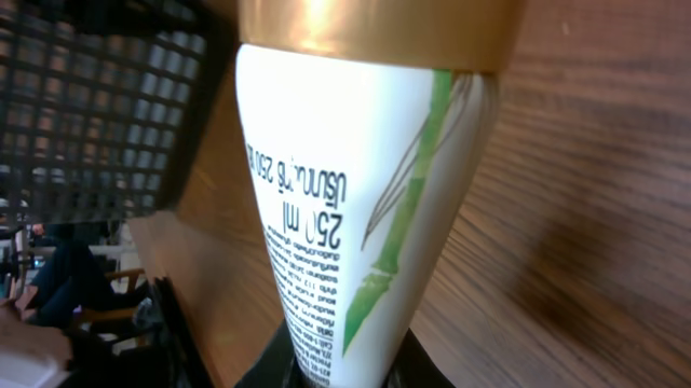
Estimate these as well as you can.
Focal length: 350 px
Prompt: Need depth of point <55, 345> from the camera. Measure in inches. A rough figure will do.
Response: 14 in

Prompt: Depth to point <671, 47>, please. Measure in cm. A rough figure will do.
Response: 18 cm

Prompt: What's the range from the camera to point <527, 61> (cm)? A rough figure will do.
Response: 23 cm

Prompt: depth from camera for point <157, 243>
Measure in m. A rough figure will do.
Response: 0.64 m

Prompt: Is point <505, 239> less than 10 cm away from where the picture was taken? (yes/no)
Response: No

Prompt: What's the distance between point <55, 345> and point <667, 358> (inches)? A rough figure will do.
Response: 20 in

